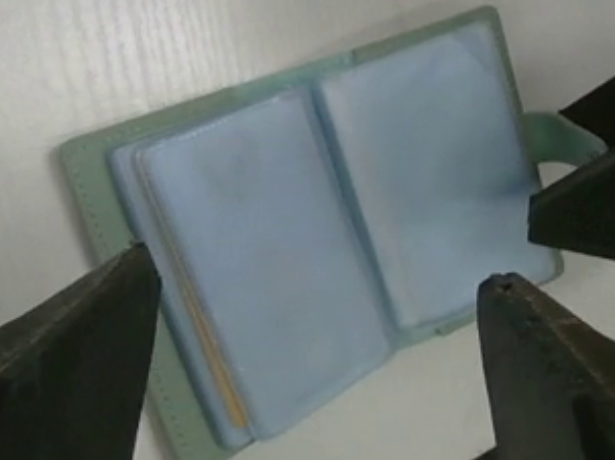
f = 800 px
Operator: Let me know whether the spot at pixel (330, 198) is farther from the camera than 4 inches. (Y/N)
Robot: Y
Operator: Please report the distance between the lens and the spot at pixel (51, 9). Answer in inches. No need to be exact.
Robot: 9 inches
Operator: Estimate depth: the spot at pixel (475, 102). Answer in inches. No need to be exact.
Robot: 11 inches
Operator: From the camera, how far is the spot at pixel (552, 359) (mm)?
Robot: 98 millimeters
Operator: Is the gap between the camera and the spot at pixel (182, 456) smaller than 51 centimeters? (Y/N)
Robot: Y
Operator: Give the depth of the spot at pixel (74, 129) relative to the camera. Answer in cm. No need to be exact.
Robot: 22 centimeters
